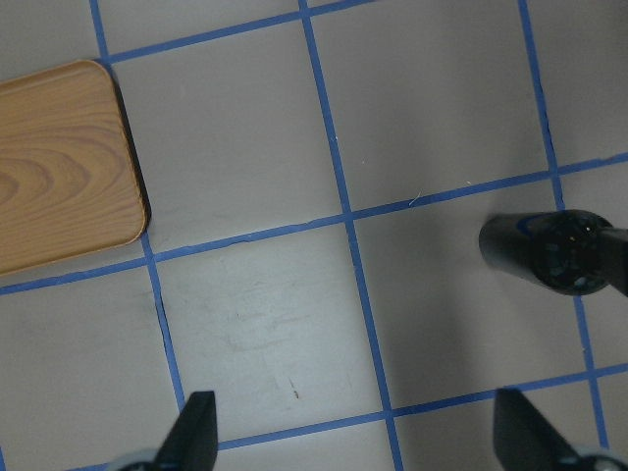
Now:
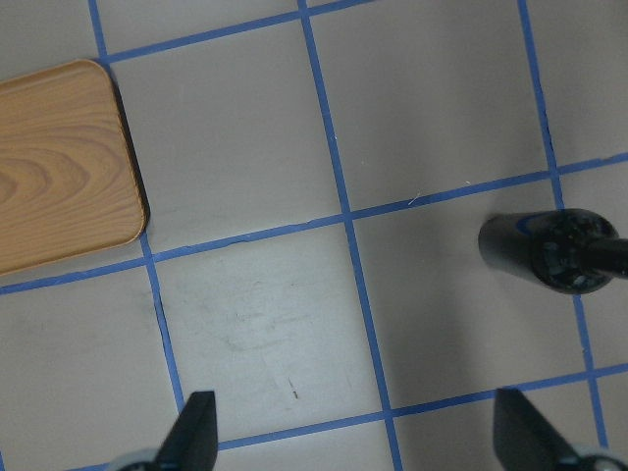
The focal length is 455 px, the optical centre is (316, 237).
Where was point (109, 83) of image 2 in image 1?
[110, 84]
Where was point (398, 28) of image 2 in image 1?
[399, 29]
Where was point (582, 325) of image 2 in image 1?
[582, 325]
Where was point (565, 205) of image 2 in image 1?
[566, 206]
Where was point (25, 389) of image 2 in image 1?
[26, 388]
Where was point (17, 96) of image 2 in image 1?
[18, 96]
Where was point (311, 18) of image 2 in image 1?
[312, 18]
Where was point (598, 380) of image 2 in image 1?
[598, 379]
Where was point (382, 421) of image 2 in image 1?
[382, 421]
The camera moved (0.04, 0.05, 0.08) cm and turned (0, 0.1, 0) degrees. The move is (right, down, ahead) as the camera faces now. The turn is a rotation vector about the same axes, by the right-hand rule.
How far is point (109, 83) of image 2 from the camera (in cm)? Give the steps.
In image 1: (110, 84)
Lens distortion: small
With the camera's turn undone = (110, 84) rotated by (0, -0.1, 0) degrees = (109, 84)
Disparity in y = 84 - 83 = 1 px, too small to triangulate
Depth ~ 52.9 cm
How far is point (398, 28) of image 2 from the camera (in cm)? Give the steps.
In image 1: (399, 29)
Lens distortion: small
With the camera's turn undone = (399, 29) rotated by (0, -0.1, 0) degrees = (398, 29)
Disparity in y = 29 - 28 = 1 px, too small to triangulate
Depth ~ 51.9 cm
